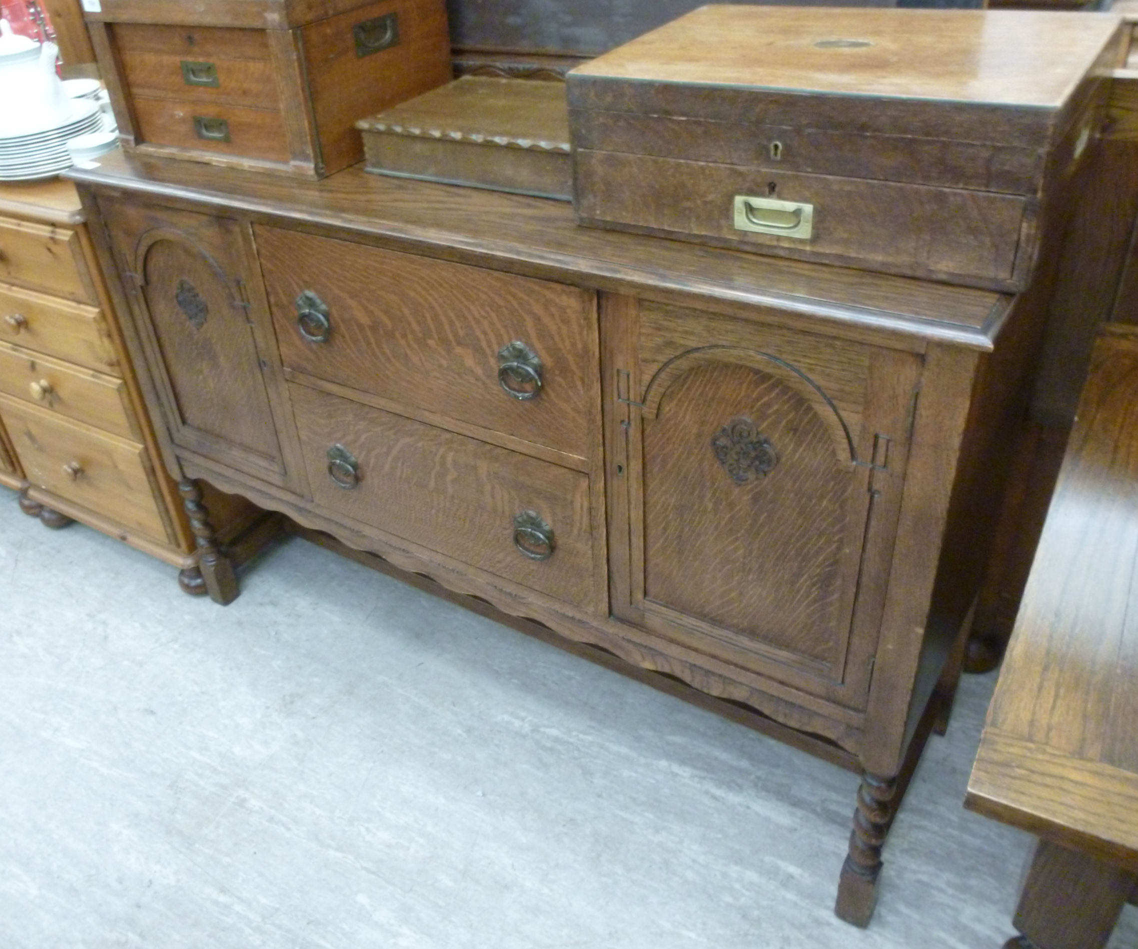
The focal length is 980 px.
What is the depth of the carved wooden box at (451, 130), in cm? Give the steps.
Edge pixels: (355, 124), (569, 141)
Physical span ≈ 30.2 cm
Apparent span = √((569 − 355)² + (141 − 124)²) = 215 px
Depth = focal length × physical span ÷ apparent span = 980 × 30.2 ÷ 215 = 137.7 cm
